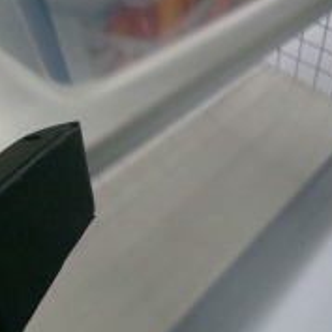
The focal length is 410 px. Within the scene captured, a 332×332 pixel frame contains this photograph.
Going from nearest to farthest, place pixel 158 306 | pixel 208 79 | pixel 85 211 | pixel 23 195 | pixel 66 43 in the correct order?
pixel 23 195 < pixel 85 211 < pixel 66 43 < pixel 208 79 < pixel 158 306

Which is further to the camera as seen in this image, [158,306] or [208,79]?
[158,306]

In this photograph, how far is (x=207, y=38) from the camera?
182 millimetres

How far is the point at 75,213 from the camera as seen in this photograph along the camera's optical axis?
94mm

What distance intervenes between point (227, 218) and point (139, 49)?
0.20 m

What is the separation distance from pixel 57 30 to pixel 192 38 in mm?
63

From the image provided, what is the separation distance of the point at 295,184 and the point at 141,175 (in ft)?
0.45

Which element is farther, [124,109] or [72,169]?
[124,109]

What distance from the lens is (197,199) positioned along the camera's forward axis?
35.3 cm

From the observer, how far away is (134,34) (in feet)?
0.52

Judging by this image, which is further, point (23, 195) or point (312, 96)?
point (312, 96)

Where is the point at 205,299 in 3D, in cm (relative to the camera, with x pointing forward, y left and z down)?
(31.1, -3.1, 10.1)

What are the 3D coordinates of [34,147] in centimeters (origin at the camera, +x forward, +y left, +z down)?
(8.4, 2.5, -0.4)

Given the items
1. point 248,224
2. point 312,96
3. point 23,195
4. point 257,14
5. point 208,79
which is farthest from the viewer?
point 312,96

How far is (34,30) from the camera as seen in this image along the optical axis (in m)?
0.14

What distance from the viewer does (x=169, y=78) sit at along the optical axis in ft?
0.55

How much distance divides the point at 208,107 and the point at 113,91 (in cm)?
27.3

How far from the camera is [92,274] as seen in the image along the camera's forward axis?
32.1 cm

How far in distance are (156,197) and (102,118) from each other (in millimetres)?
210

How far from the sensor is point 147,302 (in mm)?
302

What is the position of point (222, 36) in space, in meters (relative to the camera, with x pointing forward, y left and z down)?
(0.184, -0.026, -0.059)

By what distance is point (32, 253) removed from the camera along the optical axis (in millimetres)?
79

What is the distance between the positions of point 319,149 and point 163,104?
0.858 ft
